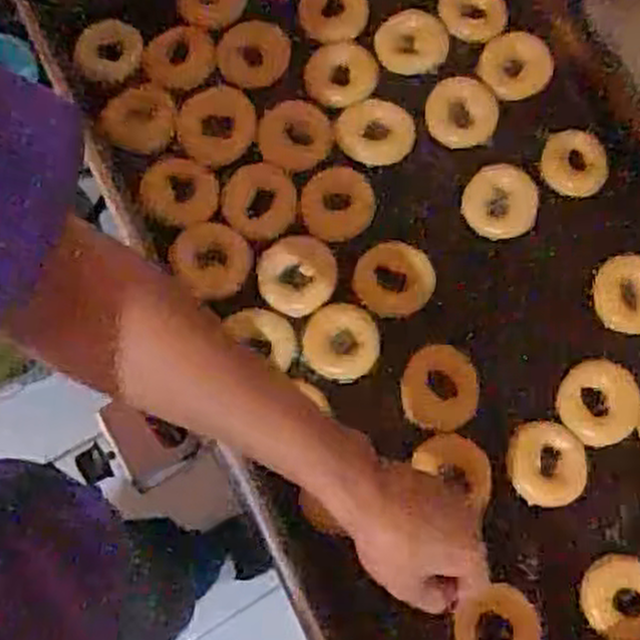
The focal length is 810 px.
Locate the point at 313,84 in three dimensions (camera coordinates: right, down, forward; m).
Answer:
(-0.007, -0.254, 0.860)

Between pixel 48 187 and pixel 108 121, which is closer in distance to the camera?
pixel 48 187

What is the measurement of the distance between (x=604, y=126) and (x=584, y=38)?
93 millimetres

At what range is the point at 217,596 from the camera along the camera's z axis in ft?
4.73

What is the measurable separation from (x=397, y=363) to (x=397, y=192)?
0.574 feet

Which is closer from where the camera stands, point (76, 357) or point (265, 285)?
point (76, 357)

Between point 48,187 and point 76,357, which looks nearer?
point 48,187

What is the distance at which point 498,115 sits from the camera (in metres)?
0.83

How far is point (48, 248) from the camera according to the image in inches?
18.60

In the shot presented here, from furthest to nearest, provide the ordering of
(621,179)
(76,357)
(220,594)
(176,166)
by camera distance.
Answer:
(220,594), (176,166), (621,179), (76,357)

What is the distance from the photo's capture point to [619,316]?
0.76 m

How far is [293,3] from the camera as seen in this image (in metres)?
0.88

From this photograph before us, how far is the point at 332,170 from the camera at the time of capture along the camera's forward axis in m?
0.82

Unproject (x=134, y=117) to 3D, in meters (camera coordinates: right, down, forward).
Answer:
(-0.195, -0.215, 0.864)

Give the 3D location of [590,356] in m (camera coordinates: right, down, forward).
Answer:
(0.264, 0.036, 0.771)

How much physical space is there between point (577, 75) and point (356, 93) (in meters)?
0.23

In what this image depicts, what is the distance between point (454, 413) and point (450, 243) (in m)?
0.17

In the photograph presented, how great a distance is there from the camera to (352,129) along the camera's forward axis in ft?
2.72

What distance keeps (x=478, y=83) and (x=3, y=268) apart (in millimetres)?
539

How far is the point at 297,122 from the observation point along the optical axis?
84.2 cm

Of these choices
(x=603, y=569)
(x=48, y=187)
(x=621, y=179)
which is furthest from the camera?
(x=621, y=179)

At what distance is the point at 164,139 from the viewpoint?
871 mm

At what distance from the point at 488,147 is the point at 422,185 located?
0.08 m
